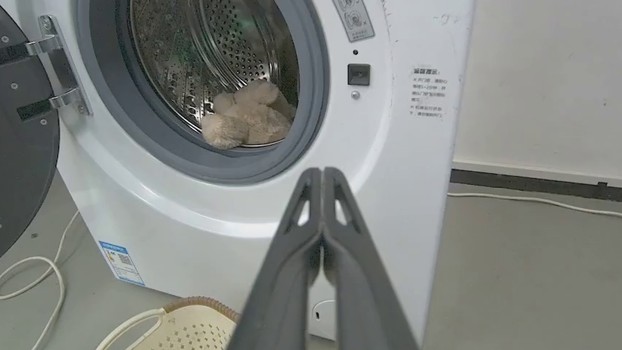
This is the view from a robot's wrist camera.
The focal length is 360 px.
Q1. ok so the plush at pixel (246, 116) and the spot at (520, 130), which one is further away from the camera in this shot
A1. the spot at (520, 130)

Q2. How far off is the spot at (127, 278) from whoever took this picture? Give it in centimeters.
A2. ~72.9 cm

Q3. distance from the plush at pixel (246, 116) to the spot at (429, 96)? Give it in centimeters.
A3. ~34.0 cm

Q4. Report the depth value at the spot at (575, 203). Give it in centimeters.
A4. ~84.4 cm

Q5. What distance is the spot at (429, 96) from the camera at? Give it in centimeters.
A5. ~32.1 cm

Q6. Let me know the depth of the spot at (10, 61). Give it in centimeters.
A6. ~42.4 cm

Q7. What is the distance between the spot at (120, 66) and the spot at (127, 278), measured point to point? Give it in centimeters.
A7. ~44.2 cm

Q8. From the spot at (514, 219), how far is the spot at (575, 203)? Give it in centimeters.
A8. ~16.5 cm

